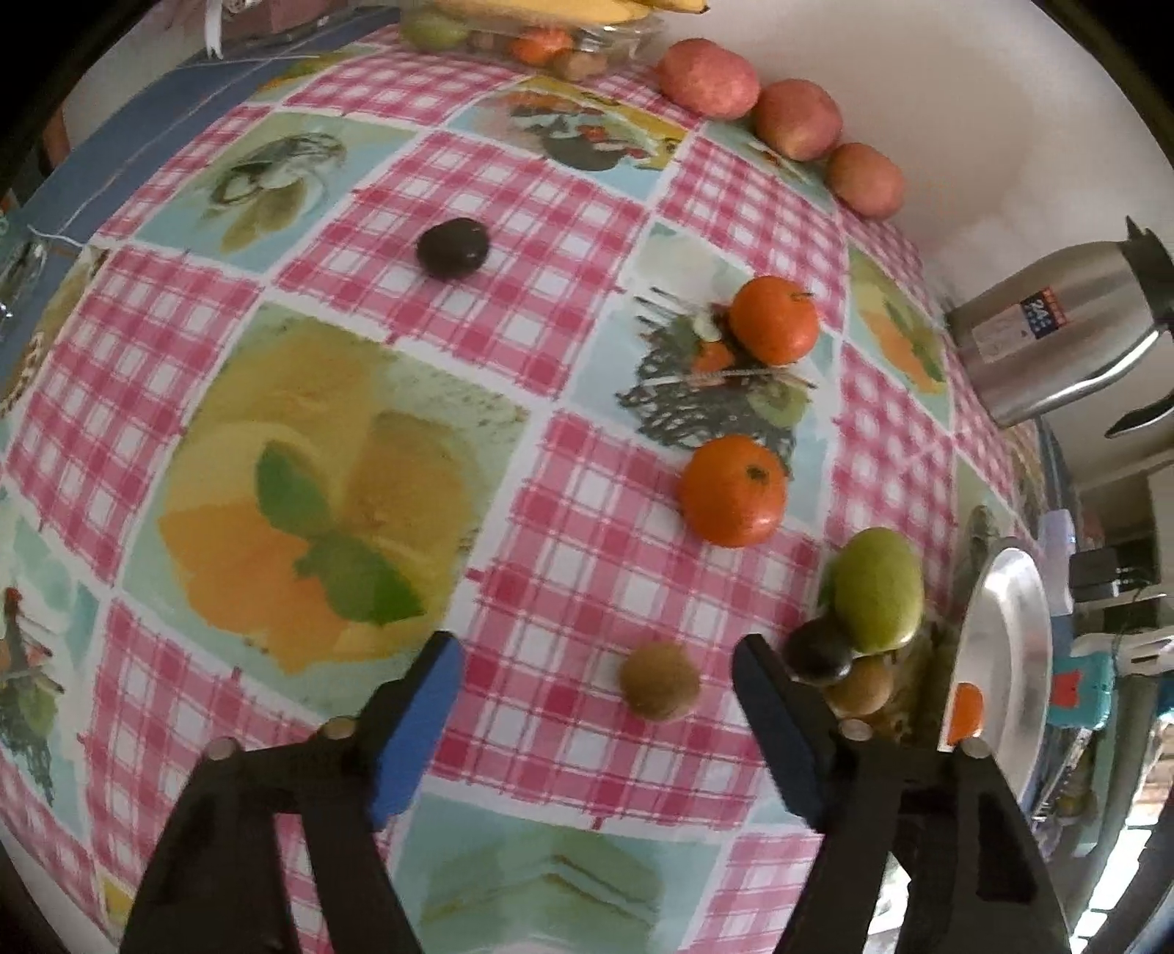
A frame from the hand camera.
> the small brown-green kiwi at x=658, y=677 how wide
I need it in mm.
23 mm or so.
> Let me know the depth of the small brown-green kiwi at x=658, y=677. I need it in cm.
That's 12.1 cm.
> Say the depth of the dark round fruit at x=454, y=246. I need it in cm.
The depth is 13.1 cm.
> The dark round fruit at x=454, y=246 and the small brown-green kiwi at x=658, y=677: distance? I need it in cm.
Roughly 15.4 cm.
